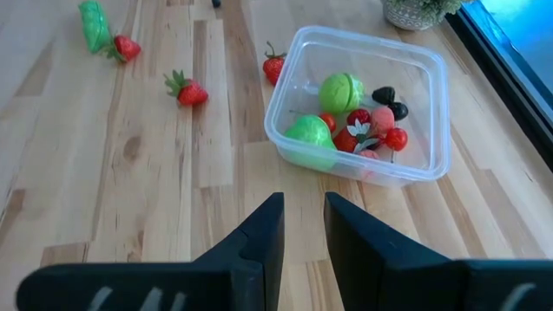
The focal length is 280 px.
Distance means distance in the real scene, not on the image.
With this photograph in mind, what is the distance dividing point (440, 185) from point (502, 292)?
0.309 metres

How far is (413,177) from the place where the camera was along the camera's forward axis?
0.248m

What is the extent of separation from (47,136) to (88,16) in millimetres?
179

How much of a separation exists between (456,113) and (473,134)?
0.035 m

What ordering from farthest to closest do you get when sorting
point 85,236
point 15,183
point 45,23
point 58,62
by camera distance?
point 45,23, point 58,62, point 15,183, point 85,236

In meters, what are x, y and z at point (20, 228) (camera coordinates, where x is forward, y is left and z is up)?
(0.258, 0.234, -0.067)

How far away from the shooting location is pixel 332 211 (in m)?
0.090

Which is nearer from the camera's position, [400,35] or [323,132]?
[323,132]

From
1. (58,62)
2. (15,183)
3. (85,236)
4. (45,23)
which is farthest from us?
(45,23)

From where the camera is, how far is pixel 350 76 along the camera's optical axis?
318 millimetres

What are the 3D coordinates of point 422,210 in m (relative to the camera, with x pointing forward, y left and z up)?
(0.290, -0.151, -0.058)

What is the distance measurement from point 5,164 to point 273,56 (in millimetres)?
318

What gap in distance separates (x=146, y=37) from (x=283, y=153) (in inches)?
10.48

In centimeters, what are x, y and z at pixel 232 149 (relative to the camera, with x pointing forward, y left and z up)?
(31.2, 4.8, 0.7)

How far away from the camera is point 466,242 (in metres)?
0.277

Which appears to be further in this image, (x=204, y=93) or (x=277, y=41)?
(x=277, y=41)

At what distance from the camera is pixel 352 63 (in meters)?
0.388

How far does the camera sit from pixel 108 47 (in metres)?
0.372

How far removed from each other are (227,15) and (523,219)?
1.486 feet

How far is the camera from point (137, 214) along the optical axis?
0.888ft

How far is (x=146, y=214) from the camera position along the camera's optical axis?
0.890 feet

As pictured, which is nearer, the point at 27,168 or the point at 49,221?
the point at 49,221

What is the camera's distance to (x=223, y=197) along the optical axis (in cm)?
28.4
